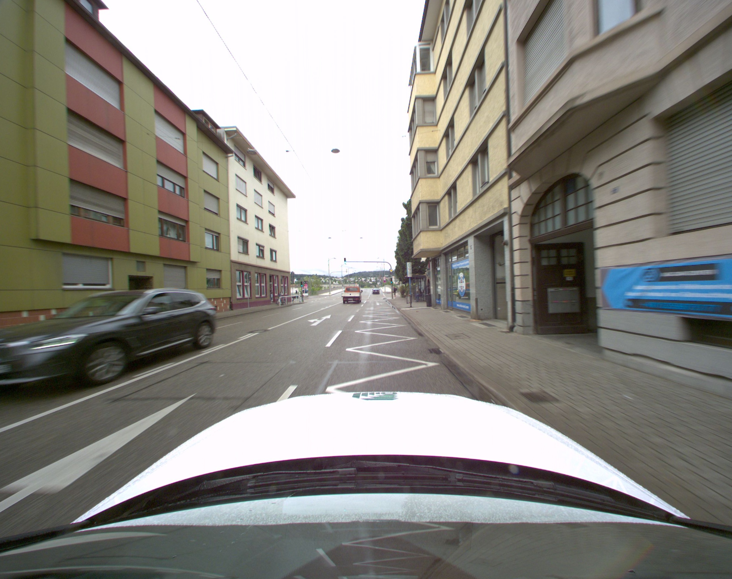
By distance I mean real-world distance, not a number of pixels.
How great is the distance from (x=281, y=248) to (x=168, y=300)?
100 feet

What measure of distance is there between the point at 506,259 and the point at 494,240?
2.98m

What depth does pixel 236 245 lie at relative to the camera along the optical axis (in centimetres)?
2559

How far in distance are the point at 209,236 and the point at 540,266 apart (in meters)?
23.3

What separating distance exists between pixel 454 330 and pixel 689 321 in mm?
5662

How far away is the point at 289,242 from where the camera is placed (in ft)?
136

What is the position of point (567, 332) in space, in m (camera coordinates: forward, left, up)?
(7.61, -5.46, -1.21)

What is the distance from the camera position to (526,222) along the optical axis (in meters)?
7.70

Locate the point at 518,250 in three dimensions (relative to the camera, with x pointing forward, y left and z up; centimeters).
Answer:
(776, -416, 103)

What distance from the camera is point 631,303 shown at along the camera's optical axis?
4.38 metres

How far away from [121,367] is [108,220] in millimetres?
12565

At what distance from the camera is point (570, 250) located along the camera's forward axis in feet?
25.5

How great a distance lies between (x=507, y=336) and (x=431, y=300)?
1273 cm

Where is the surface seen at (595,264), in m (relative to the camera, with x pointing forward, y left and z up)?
(5.04, -4.13, 0.42)

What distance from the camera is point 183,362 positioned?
5997 mm

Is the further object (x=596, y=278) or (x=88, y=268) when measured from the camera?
(x=88, y=268)

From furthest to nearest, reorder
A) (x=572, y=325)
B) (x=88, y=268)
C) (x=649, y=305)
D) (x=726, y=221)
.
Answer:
1. (x=88, y=268)
2. (x=572, y=325)
3. (x=649, y=305)
4. (x=726, y=221)

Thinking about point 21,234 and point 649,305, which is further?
point 21,234

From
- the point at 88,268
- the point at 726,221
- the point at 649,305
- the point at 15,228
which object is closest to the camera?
the point at 726,221

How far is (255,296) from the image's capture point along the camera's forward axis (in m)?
29.0

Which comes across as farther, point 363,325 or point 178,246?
point 178,246

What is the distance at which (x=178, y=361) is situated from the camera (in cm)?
604

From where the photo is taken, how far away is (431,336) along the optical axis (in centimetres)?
860
